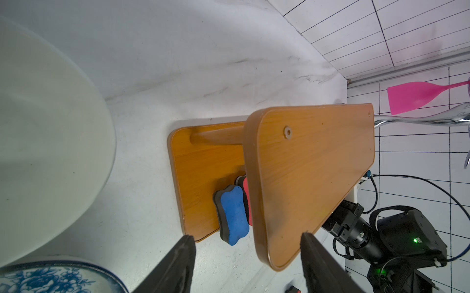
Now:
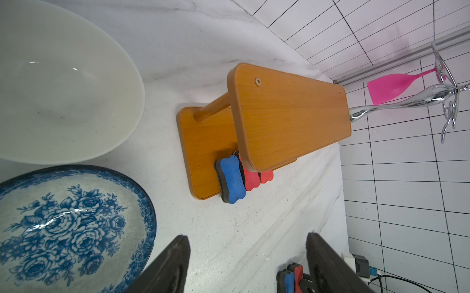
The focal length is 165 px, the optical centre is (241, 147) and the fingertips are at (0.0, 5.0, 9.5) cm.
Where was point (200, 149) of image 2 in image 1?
[196, 180]
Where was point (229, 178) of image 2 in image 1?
[230, 215]
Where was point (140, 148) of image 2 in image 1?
[117, 188]
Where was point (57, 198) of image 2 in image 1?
out of view
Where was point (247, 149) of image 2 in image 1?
[267, 240]
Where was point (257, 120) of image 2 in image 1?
[283, 192]
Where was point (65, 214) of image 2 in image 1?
out of view
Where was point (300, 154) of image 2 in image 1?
[325, 216]
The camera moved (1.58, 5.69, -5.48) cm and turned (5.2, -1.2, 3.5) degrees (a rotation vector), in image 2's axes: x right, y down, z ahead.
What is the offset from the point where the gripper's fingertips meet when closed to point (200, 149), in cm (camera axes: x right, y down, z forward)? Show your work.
In image 1: (196, 180)
Lens distortion: small
Without the rotation = (196, 180) rotated by (-5.2, 1.2, -3.5) degrees = (201, 198)
Shift in y = 198 - 149 = 49 px
Pixels from centre = 198 - 147 = 51 px
Depth = (focal length * move down - pixels from centre * move ahead) / shift = (165 * 5.69 - 51 * (-5.48)) / 49 = (938.85 - (-279.48)) / 49 = 1218.33 / 49 = 24.9 cm
Right of the camera = (x - centre x) * depth / focal length = (200 - 241) * 24.9 / 165 = -6.2 cm
Down from the camera = (y - centre y) * depth / focal length = (149 - 147) * 24.9 / 165 = 0.3 cm
Offset = (right, down, depth) - fingertips = (-6.2, 0.3, 24.9) - (0.0, 5.0, 9.5) = (-6.2, -4.7, 15.4) cm
If I closed now, would that point be between the fingertips? no
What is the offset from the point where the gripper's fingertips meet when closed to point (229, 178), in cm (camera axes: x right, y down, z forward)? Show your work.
In image 1: (230, 215)
Lens distortion: small
Without the rotation = (230, 215) rotated by (-5.2, 1.2, -3.5) degrees = (238, 234)
Shift in y = 234 - 178 = 56 px
Pixels from centre = 234 - 147 = 87 px
Depth = (focal length * move down - pixels from centre * move ahead) / shift = (165 * 5.69 - 87 * (-5.48)) / 56 = (938.85 - (-476.76)) / 56 = 1415.61 / 56 = 25.3 cm
Right of the camera ~ -1.9 cm
Down from the camera ~ 4.5 cm
Offset = (right, down, depth) - fingertips = (-1.9, 4.5, 25.3) - (0.0, 5.0, 9.5) = (-1.9, -0.5, 15.8) cm
If I closed now, would that point be between the fingertips? no
